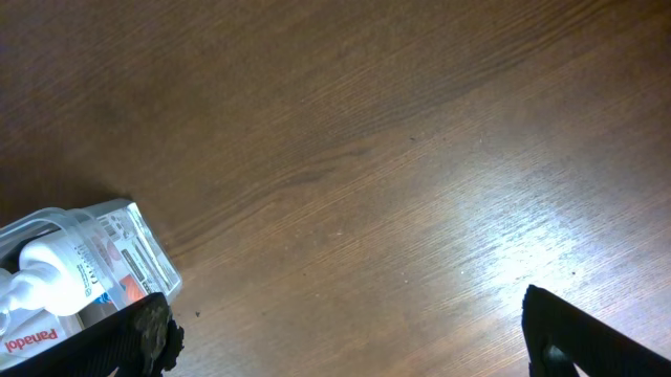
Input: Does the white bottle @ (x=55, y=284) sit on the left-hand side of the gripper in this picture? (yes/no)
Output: Yes
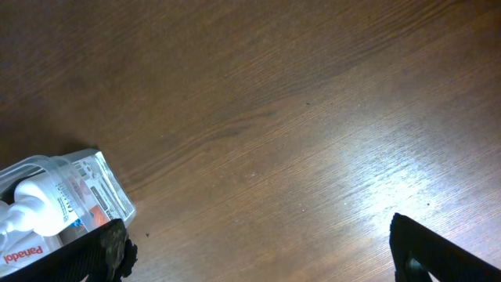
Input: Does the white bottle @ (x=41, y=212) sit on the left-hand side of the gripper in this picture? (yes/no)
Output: Yes
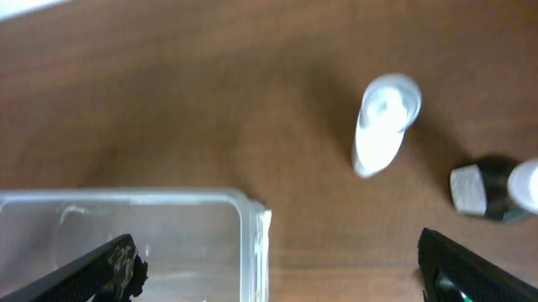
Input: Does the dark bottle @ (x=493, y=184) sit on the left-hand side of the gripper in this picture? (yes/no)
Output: No
